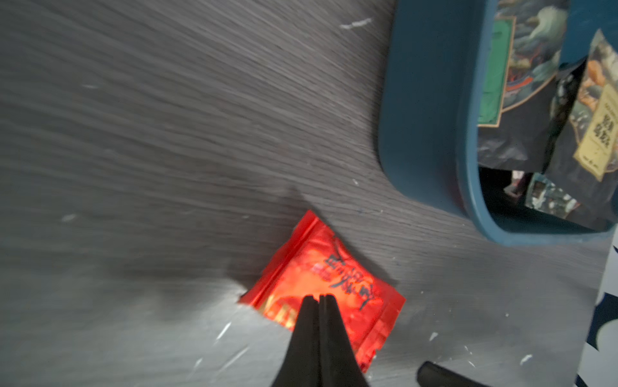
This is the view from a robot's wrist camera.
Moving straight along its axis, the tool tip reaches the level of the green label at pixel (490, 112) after 6 centimeters.
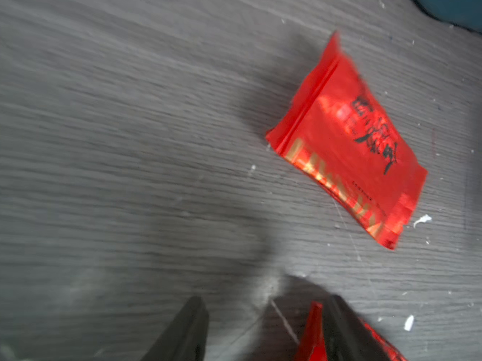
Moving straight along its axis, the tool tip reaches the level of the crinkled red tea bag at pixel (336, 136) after 4 centimeters.
